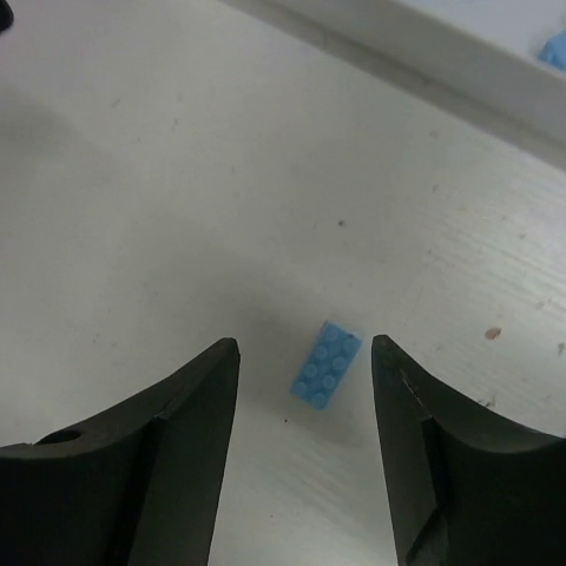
Prompt: What is the remaining forward travel for the fingers to reach the white tray located at (495,89)? Tell me briefly.
Response: The approach-axis offset between the TCP and the white tray located at (495,89) is 8.2 cm.

Prompt: Before grasping the white tray located at (495,89), does the gripper need to go left? (Y/N)
Response: N

